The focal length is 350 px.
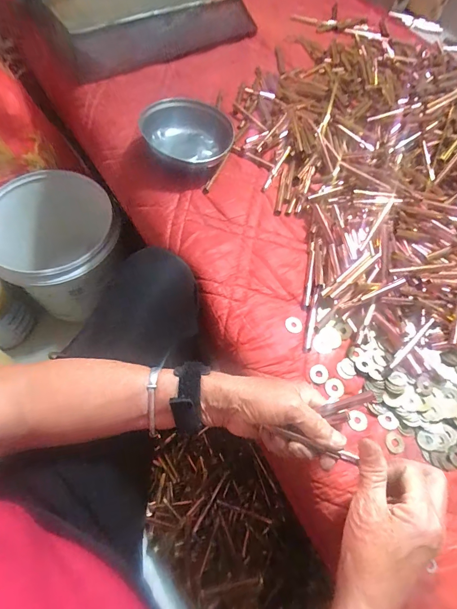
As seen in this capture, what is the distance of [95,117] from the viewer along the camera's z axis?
0.693 m

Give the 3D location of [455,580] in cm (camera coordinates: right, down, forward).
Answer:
(21.9, 26.6, 34.1)

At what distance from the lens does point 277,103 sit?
614 millimetres

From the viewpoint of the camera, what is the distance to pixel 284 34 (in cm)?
76.4

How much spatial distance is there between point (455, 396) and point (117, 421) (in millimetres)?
378

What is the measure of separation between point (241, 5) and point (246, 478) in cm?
87.5

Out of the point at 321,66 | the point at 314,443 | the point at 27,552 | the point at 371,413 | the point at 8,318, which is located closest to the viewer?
the point at 27,552

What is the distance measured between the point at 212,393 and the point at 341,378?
17.8 cm

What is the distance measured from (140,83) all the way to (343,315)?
62.3 cm

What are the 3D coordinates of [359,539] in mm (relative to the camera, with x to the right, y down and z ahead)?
(100, 179, 269)

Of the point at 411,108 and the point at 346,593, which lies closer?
the point at 346,593

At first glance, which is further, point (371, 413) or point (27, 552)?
point (371, 413)

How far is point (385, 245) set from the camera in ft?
1.541

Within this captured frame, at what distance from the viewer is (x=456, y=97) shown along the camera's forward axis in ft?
1.879

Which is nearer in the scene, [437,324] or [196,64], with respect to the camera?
[437,324]

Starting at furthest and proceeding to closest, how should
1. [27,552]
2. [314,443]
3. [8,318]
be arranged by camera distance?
[8,318]
[314,443]
[27,552]

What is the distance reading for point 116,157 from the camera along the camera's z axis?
1.989 feet

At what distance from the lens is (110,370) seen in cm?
34.5

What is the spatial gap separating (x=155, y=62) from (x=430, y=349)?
0.717 metres

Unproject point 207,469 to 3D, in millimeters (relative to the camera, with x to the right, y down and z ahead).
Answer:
(-39, 307, 651)

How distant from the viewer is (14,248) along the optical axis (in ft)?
3.039

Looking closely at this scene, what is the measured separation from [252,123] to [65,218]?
1.827 ft

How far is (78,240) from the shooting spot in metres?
0.965
